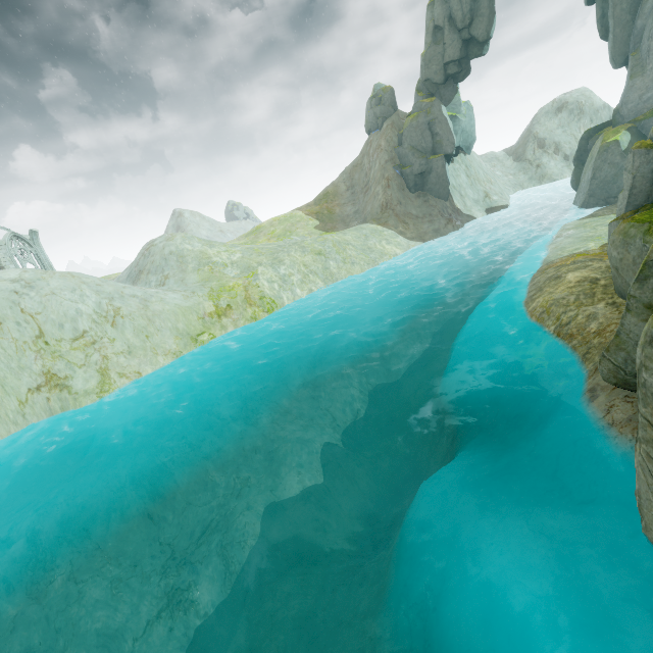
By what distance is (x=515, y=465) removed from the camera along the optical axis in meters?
9.30

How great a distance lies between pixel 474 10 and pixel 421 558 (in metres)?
49.0

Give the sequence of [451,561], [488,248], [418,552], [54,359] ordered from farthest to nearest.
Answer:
[488,248], [54,359], [418,552], [451,561]

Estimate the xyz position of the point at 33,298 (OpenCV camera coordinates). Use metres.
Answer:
(-18.00, -1.72, 20.03)

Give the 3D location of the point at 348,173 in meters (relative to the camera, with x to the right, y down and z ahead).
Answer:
(3.21, -22.31, 47.75)

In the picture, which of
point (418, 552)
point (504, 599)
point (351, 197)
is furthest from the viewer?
point (351, 197)

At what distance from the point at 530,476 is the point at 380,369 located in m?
15.8

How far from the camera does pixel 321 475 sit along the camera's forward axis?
17.5 metres

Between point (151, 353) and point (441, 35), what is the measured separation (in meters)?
44.9

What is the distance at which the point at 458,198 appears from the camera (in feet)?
136

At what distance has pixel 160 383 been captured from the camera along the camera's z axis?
2027 centimetres

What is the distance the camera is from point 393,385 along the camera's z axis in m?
23.9

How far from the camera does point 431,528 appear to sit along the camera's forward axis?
9.39 meters

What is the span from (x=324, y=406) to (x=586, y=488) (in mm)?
15699

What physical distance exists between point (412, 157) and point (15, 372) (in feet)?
133

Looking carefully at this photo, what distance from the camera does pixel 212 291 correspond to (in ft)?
86.2

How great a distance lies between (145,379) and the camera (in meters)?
20.4

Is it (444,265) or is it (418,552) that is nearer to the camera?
(418,552)

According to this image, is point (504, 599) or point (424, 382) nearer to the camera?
point (504, 599)

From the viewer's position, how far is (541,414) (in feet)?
34.9

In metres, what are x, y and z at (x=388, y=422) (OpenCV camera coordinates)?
(4.30, 6.71, 22.72)

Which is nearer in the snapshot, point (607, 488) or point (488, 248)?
point (607, 488)

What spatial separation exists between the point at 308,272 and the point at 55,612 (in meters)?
25.0
